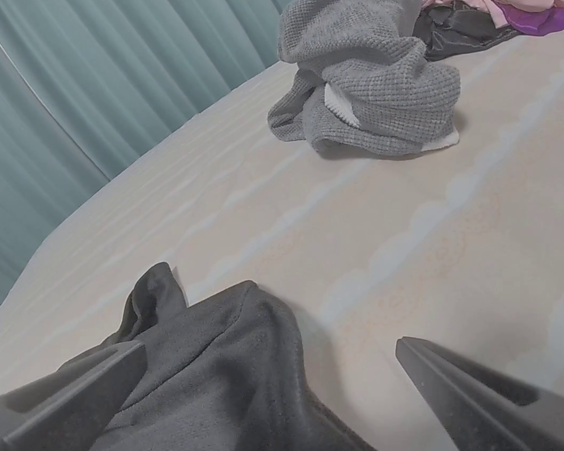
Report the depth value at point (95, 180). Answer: 128.9 cm from the camera.
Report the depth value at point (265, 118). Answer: 39.5 cm from the camera.
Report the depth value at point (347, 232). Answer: 15.0 cm from the camera.
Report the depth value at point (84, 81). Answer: 101.6 cm from the camera.
